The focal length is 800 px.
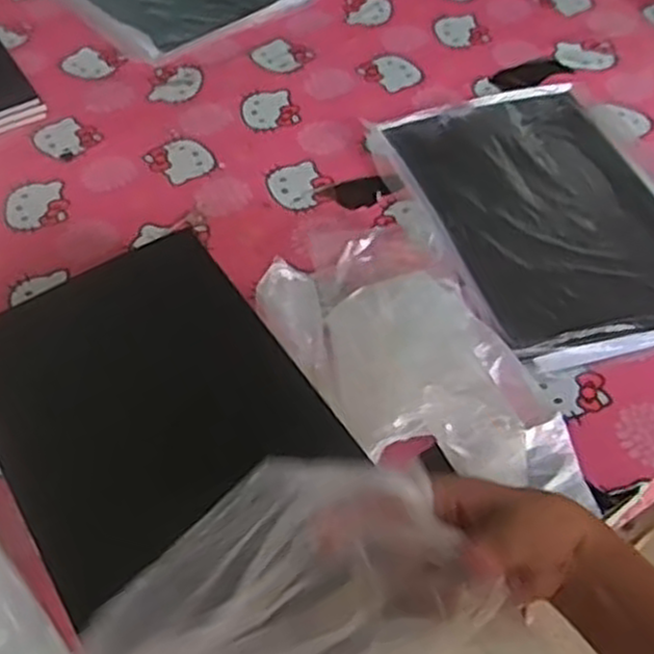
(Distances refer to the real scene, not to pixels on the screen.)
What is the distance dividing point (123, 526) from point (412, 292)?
362mm

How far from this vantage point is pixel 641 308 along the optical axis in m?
0.824

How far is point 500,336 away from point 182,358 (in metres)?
0.313

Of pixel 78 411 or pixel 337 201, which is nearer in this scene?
pixel 78 411

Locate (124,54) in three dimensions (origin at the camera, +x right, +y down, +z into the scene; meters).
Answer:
(-0.287, -0.381, 1.113)

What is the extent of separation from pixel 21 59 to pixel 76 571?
0.819m

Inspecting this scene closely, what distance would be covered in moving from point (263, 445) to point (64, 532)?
163mm

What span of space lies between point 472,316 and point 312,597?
17.98 inches

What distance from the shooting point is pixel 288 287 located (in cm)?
75.4

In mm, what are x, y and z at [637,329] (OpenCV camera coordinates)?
(302, 2, 809)

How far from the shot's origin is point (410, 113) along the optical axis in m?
1.016

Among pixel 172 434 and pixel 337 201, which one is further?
pixel 337 201

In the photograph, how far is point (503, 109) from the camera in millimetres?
1025

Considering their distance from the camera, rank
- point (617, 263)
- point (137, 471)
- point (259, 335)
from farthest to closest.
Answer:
point (617, 263)
point (259, 335)
point (137, 471)

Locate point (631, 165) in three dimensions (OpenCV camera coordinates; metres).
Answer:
(0.359, -0.191, 0.985)

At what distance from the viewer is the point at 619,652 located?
458 mm

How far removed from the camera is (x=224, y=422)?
2.066 feet

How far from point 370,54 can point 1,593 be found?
845 millimetres

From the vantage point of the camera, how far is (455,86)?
109.0 centimetres

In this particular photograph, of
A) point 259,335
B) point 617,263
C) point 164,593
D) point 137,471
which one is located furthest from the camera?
point 617,263

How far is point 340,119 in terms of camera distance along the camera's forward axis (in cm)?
102.8

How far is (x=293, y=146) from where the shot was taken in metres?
0.997

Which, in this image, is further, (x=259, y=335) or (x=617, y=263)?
(x=617, y=263)
